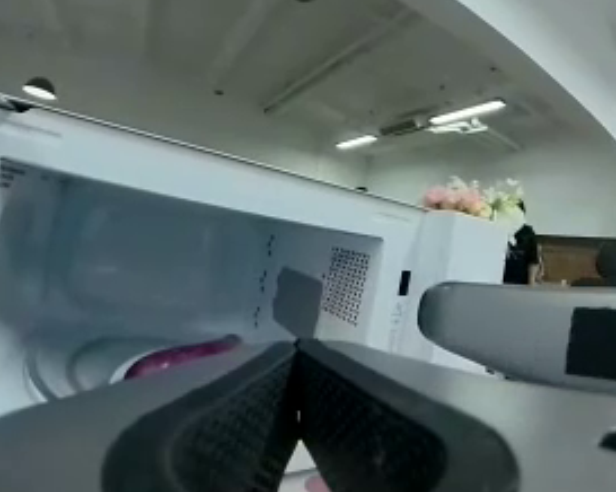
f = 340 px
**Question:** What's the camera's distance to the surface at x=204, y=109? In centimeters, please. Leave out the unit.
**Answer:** 516

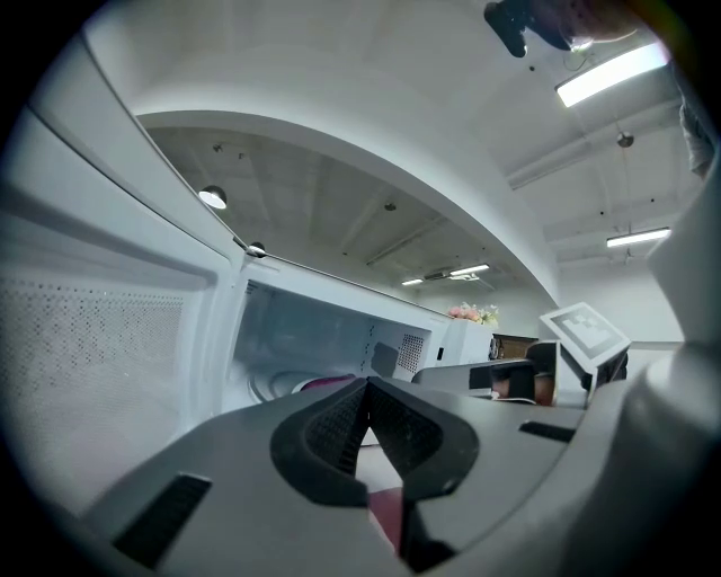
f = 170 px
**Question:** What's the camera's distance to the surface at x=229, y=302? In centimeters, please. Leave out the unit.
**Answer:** 15

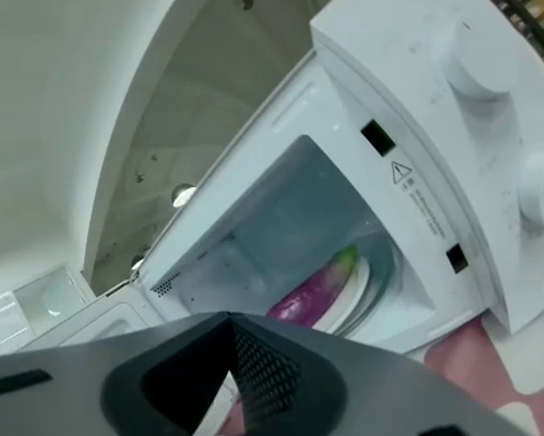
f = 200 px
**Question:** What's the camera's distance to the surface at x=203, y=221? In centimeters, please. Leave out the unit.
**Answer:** 18

